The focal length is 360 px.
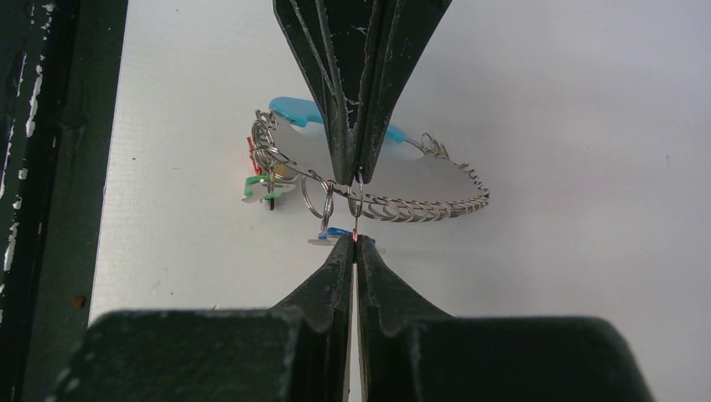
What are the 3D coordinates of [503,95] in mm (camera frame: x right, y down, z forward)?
(135, -100, 336)

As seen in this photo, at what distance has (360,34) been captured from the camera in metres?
0.105

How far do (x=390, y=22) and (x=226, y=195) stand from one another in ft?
0.591

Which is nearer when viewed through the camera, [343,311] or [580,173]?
[343,311]

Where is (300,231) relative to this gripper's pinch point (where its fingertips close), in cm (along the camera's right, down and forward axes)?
(-3.9, 0.4, 10.6)

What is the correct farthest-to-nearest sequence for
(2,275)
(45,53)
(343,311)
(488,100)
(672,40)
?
(672,40) → (488,100) → (45,53) → (2,275) → (343,311)

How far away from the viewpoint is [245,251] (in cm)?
24.2

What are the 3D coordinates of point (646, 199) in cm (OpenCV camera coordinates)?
(29.7, -0.2, 36.8)

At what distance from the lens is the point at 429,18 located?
0.341 ft

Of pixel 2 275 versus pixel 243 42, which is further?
pixel 243 42

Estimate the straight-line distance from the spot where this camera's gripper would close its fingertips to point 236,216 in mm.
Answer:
126

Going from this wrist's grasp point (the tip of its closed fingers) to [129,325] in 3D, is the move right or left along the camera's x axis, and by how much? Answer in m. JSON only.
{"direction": "left", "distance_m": 0.019}

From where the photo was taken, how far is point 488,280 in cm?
29.4

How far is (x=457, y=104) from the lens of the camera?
1.045 feet

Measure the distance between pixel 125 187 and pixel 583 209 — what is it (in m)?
0.380

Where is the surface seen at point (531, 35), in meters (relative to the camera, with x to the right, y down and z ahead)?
(0.176, -0.169, 0.363)

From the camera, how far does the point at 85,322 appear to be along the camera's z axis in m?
0.219

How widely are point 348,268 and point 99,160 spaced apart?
0.221 meters

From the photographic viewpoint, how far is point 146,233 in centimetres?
22.7

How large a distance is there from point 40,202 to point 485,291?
316mm

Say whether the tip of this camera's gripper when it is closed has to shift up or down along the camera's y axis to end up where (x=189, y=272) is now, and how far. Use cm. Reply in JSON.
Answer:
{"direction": "down", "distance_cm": 2.8}

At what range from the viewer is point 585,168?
0.350 metres

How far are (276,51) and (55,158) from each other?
0.166 meters

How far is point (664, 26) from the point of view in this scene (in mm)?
434

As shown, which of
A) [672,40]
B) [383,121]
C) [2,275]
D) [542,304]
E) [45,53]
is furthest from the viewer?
[672,40]

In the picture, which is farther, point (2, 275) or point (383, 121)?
point (2, 275)

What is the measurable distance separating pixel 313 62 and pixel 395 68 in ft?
0.097
